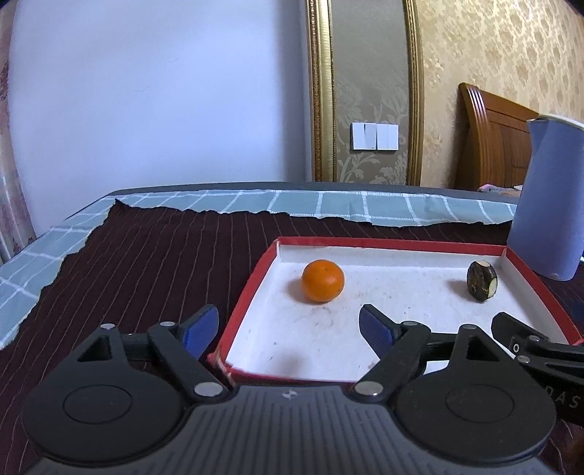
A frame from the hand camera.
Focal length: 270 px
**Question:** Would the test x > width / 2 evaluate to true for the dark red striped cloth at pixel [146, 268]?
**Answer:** No.

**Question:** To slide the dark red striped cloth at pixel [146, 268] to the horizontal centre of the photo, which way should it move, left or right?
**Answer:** Right.

